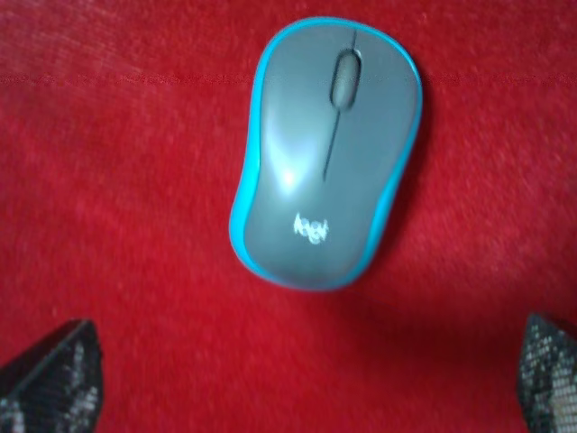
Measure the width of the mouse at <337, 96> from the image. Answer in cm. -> 5.5 centimetres.
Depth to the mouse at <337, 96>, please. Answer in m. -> 0.179 metres.
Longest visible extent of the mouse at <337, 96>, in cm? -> 9.6 centimetres.
